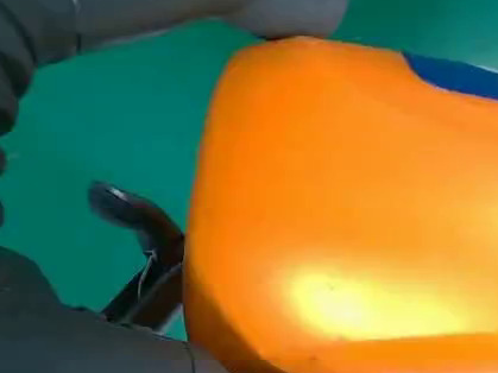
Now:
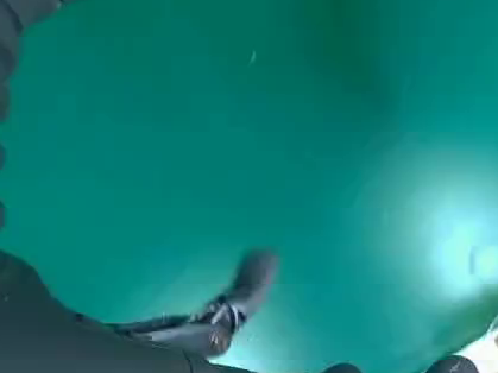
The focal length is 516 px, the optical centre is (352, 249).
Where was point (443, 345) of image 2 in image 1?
out of view
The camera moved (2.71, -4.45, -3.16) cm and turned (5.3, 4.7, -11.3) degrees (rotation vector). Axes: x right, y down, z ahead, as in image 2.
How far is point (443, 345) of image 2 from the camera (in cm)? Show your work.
Match in image 1: out of view, so can't triangulate
Depth: about 75.9 cm
